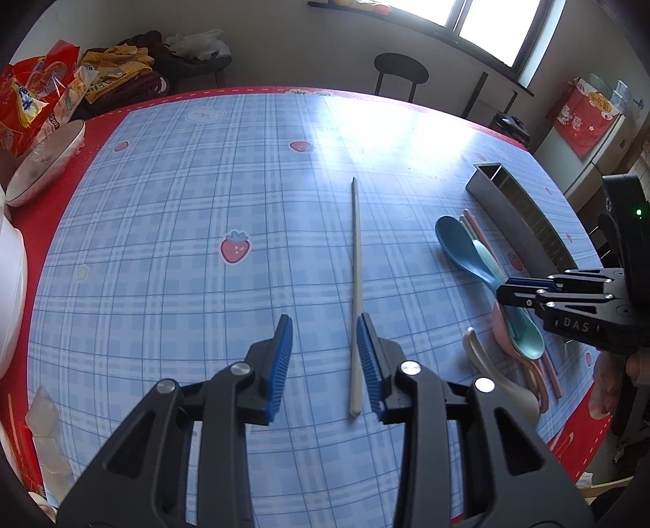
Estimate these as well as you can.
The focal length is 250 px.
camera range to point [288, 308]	177 millimetres
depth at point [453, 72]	944 millimetres
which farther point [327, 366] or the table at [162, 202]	The table at [162, 202]
